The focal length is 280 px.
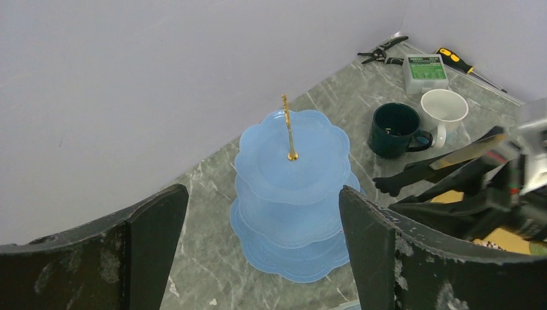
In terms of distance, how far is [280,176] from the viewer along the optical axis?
37.2 centimetres

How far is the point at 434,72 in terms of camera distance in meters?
0.666

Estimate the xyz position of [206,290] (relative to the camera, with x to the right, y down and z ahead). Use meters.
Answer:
(-0.118, 0.238, 0.493)

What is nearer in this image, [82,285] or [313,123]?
[82,285]

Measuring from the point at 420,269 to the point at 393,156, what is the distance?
0.569 metres

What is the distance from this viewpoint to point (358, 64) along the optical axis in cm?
77.1

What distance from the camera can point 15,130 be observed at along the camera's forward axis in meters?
0.382

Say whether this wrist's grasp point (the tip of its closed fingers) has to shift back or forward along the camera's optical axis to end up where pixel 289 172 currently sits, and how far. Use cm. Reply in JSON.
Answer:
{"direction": "forward", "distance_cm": 22.4}

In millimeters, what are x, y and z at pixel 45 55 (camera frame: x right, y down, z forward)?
(-291, -129, 352)

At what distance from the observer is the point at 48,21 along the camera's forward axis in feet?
1.098

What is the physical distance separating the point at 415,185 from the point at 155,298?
55.1cm

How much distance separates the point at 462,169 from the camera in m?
0.294

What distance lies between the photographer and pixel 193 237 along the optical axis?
0.550m

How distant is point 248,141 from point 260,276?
25.6cm

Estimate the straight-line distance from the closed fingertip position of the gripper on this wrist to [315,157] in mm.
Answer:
242

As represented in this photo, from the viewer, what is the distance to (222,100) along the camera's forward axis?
0.585 metres

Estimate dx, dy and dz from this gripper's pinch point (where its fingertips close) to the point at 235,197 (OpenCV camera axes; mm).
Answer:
(-73, 69, 439)

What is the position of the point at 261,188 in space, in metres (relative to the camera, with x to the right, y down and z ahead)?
(-0.014, 0.041, 0.361)

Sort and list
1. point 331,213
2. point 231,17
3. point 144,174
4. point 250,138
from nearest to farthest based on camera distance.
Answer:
point 250,138
point 331,213
point 231,17
point 144,174

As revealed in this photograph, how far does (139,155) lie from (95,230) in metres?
0.498

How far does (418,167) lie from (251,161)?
220mm

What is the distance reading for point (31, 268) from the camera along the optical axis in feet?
0.177

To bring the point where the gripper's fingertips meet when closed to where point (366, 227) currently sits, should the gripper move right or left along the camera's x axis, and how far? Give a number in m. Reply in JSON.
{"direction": "right", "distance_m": 0.042}

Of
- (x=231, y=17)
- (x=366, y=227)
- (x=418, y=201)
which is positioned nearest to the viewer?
(x=366, y=227)

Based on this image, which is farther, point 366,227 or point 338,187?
point 338,187

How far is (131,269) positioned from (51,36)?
1.280 feet

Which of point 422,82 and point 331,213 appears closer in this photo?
point 331,213
